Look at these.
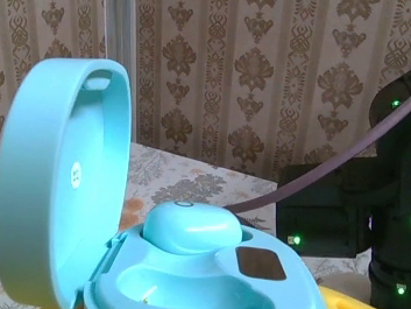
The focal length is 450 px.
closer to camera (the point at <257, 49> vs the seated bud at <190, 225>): seated bud at <190, 225>
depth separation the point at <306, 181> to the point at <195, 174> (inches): 16.6
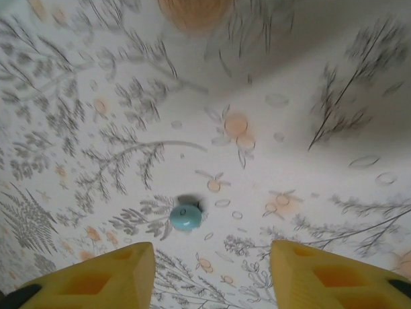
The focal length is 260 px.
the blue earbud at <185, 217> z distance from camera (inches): 6.4
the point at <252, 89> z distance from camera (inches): 4.7
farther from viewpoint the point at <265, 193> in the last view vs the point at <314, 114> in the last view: point at <265, 193> in the last view
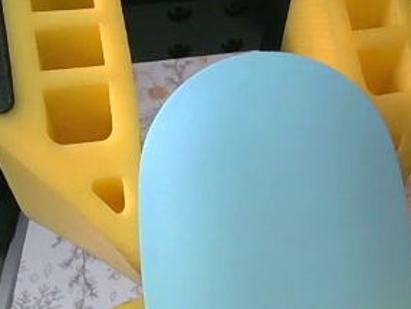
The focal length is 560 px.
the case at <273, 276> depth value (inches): 3.0
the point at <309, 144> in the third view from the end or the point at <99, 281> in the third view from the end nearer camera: point at <99, 281> in the third view from the end
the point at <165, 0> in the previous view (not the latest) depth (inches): 4.7
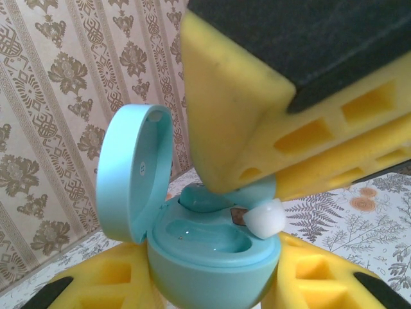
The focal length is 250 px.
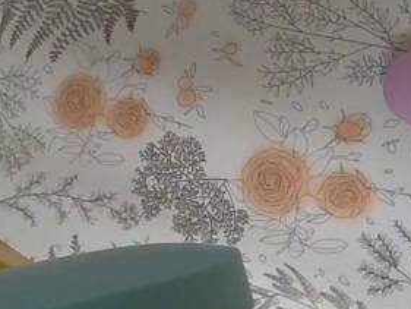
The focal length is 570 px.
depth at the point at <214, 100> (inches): 14.5
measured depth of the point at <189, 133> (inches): 14.6
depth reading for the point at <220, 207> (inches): 14.1
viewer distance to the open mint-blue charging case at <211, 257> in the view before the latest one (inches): 2.3
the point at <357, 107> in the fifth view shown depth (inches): 13.4
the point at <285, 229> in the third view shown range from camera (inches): 3.1
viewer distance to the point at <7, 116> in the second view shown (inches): 9.1
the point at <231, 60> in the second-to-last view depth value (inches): 1.6
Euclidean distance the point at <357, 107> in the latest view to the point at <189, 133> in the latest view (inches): 4.1
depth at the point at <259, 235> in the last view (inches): 13.8
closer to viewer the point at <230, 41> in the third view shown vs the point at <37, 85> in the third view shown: point at <37, 85> in the third view shown
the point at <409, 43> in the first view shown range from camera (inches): 24.9
